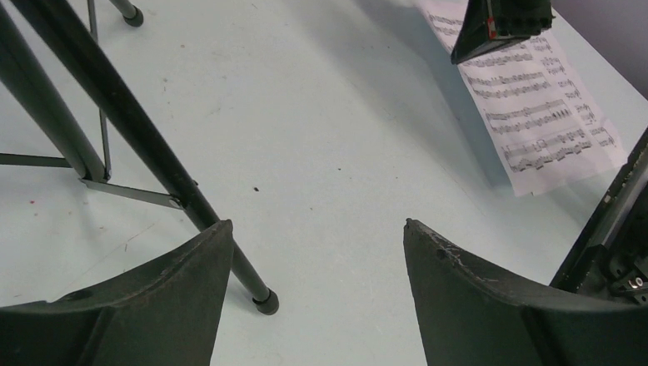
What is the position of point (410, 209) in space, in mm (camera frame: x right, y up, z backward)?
(92, -28, -383)

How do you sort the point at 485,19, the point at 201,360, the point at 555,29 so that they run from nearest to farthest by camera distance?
the point at 201,360, the point at 485,19, the point at 555,29

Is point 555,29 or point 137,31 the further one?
point 555,29

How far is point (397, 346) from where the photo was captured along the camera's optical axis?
0.326 m

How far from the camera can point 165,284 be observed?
8.3 centimetres

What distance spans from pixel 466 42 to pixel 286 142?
239mm

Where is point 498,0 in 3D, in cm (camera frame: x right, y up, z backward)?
(16.8, 17.6, -34.2)

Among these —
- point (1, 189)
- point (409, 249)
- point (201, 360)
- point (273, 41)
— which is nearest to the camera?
point (201, 360)

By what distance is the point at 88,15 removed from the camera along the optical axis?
356 millimetres

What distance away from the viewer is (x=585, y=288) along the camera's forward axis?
412 mm

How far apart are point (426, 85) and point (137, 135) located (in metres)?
0.392

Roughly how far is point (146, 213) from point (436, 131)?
32.7cm

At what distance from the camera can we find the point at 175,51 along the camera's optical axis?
1.213 feet

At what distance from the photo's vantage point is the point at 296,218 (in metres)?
0.343

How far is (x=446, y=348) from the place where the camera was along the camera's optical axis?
0.100 m

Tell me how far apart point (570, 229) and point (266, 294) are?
387mm

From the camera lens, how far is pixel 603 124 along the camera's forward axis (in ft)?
1.746

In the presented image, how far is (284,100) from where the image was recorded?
38.7cm

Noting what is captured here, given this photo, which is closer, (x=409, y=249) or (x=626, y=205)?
(x=409, y=249)

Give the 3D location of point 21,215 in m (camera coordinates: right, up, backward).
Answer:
(-0.238, -0.025, -0.277)

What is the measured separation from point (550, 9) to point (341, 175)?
269mm

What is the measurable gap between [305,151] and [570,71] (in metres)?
0.471

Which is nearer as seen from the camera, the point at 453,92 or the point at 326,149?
the point at 326,149
